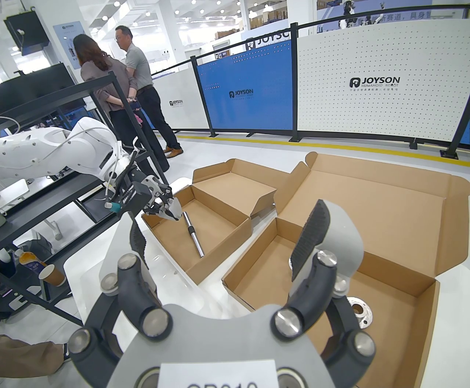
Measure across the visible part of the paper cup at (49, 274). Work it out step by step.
True size ≈ 9.4 cm
Endpoints: (43, 268), (60, 285)
Apparent size = √((60 - 43)² + (285 - 268)²) = 24 px
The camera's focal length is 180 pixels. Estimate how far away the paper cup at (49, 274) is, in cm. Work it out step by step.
Distance = focal length · true size / apparent size = 180 · 9.4 / 24 = 70.5 cm
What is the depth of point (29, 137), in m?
0.31
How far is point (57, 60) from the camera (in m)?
2.42
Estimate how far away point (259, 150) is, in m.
2.09
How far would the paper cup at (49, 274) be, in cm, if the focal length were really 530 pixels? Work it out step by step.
Distance = focal length · true size / apparent size = 530 · 9.4 / 24 = 207.6 cm
